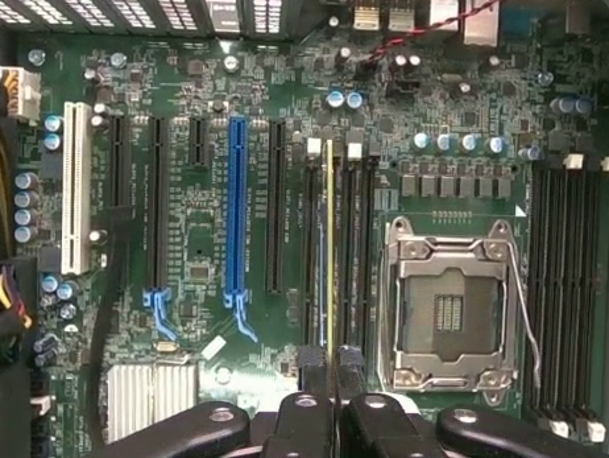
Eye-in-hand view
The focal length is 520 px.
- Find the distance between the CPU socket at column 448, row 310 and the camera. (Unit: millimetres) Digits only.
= 280
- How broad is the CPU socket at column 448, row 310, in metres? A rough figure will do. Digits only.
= 0.08
